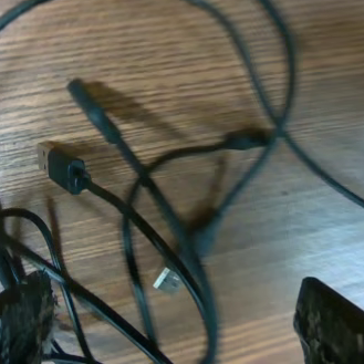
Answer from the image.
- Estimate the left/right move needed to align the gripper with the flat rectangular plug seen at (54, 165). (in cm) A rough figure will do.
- left 5 centimetres
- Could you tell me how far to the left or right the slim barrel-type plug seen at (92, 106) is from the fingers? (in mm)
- left 38 millimetres
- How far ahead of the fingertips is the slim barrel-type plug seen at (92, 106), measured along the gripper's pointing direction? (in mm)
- 84 millimetres
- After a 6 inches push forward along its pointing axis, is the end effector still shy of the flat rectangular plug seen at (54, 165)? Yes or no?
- no
